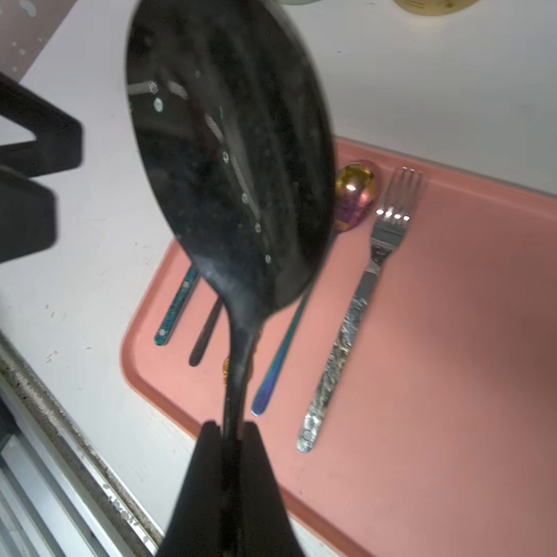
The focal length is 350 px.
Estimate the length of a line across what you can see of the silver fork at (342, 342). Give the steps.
True size ~ 23.0 cm
Endpoints: (299, 450), (412, 169)
Apparent size = sqrt((412 - 299)**2 + (450 - 169)**2) = 303 px
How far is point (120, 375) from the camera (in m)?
0.33
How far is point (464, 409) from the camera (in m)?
0.24
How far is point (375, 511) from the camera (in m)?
0.24
